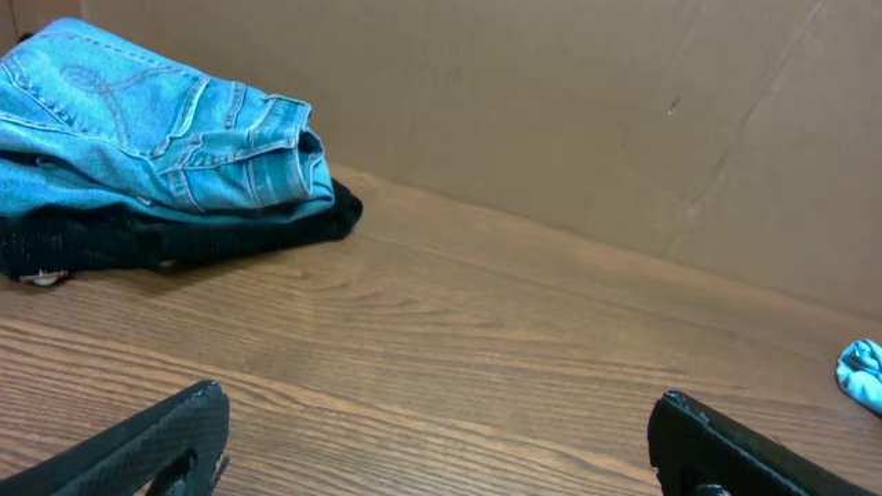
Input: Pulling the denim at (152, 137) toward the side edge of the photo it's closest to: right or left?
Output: Left.
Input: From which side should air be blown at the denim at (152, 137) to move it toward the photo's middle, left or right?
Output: Left.
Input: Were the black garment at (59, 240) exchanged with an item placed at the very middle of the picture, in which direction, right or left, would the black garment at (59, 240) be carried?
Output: Right.
